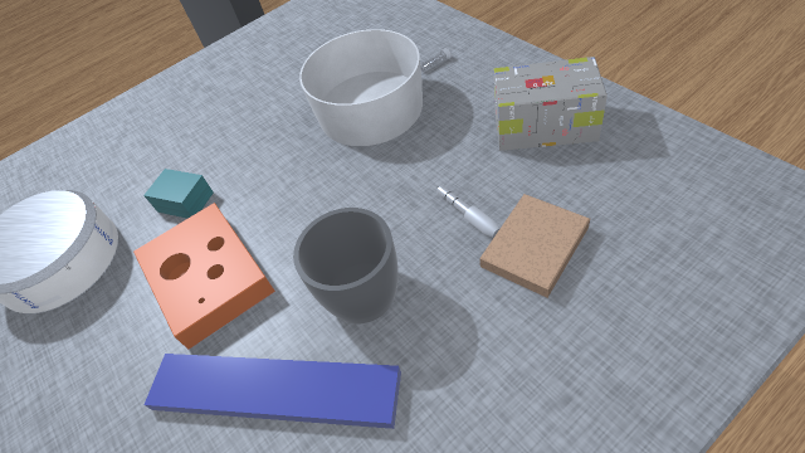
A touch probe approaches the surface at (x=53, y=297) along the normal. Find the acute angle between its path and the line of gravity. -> About 90°.
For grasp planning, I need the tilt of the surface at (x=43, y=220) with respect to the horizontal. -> About 0°.
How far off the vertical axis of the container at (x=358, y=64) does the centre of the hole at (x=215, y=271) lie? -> About 18.1 cm.
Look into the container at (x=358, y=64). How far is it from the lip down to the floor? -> About 3.7 cm.
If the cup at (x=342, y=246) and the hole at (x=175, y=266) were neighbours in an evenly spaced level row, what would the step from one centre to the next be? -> About 12.0 cm.
